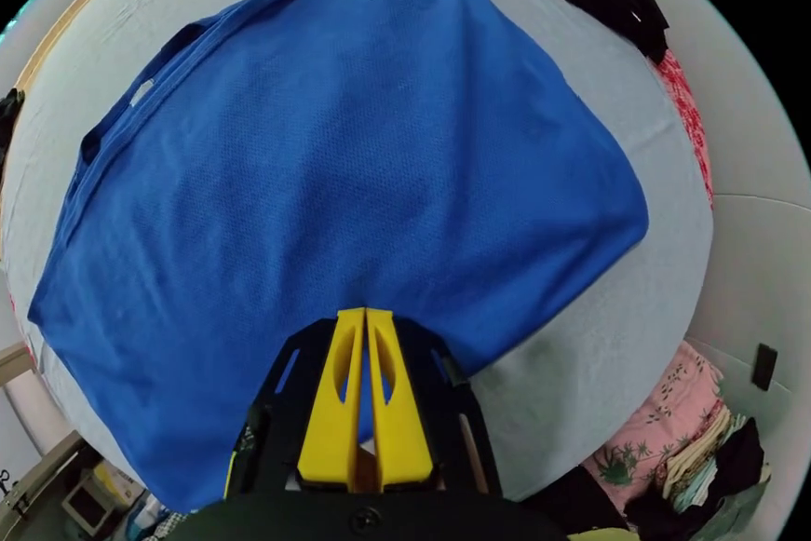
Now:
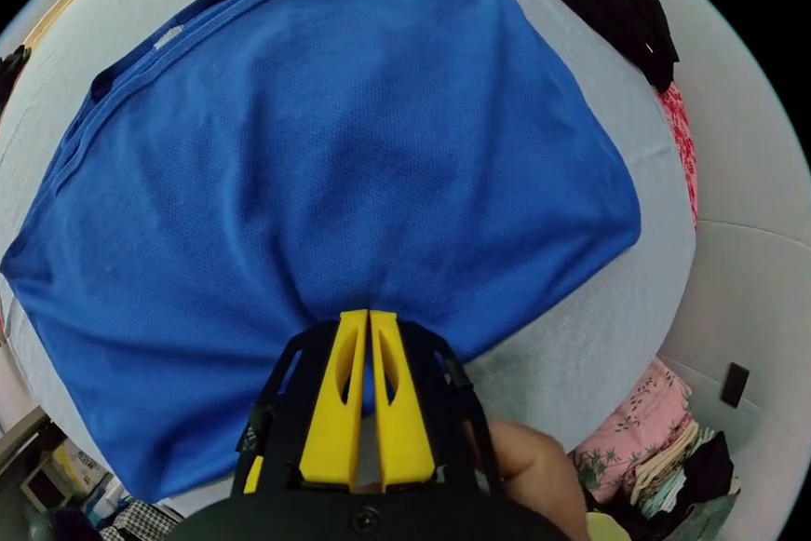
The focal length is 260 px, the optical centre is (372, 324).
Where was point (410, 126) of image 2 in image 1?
[374, 154]
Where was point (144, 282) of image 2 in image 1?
[154, 330]
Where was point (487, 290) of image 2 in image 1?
[474, 312]
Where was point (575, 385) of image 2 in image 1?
[586, 394]
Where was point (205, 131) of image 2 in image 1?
[184, 189]
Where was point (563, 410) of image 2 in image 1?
[574, 420]
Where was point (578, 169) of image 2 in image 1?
[568, 168]
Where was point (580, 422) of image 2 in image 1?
[595, 429]
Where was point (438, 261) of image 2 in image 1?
[418, 290]
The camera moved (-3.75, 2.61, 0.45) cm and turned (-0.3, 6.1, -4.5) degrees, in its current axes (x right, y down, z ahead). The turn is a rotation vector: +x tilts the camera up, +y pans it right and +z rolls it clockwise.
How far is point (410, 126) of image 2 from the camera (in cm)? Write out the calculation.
Match in image 1: (374, 154)
Lens distortion: too large to triangulate
Depth by eye ≈ 17.5 cm
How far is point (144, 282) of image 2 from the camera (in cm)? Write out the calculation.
Match in image 1: (154, 330)
Lens distortion: too large to triangulate
Depth by eye ≈ 18.7 cm
